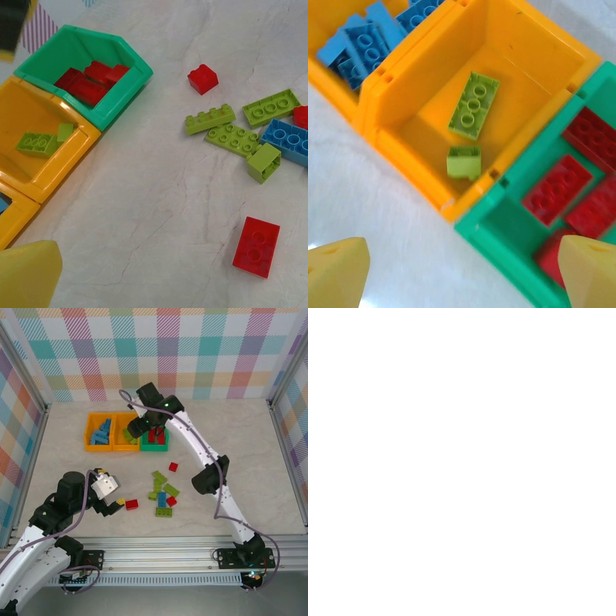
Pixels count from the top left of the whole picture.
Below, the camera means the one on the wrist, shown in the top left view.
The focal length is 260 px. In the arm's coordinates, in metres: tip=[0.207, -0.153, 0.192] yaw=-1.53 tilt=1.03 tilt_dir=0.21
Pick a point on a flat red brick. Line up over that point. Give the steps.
Flat red brick: at (256, 246)
Spot straight below the gripper: (240, 290)
Gap right in the picture ≈ 0.020 m
Gap up in the picture ≈ 0.033 m
Picture right, in the arm's axes = (cos(yaw), sin(yaw)) = (cos(-1.53), sin(-1.53)) = (0.041, -0.999)
Picture up, in the arm's axes = (-sin(yaw), cos(yaw)) = (0.999, 0.041)
Move = gap right × picture right + gap up × picture up = 0.020 × (0.041, -0.999) + 0.033 × (0.999, 0.041) = (0.034, -0.019) m
Goal = tip + move = (0.207, -0.153) + (0.034, -0.019) = (0.241, -0.172) m
Length of the move = √(0.034² + (-0.019)²) = 0.039 m
Lined up before the move (within 0.02 m)? 0.039 ≥ 0.02, so no
